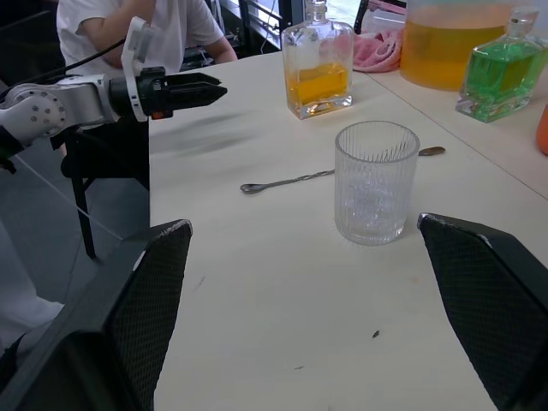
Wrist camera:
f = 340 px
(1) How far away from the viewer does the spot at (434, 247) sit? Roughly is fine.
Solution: About 0.10 m.
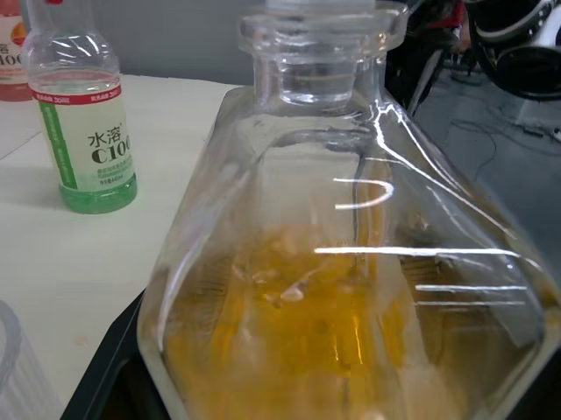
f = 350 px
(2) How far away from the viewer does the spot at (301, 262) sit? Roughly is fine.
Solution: About 0.10 m.
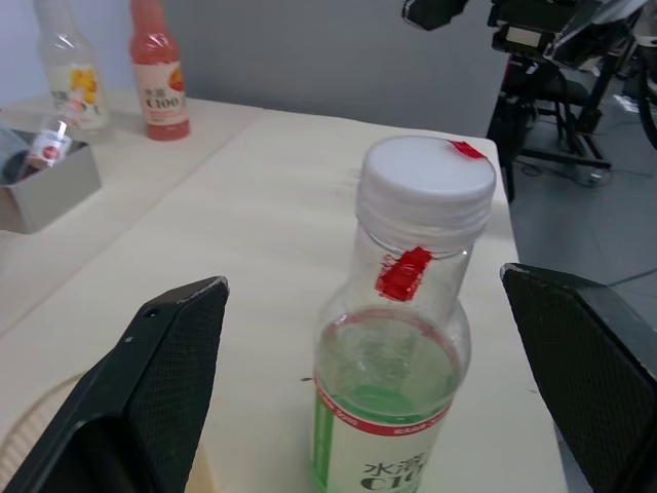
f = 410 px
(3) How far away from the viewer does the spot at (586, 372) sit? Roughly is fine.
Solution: About 0.07 m.
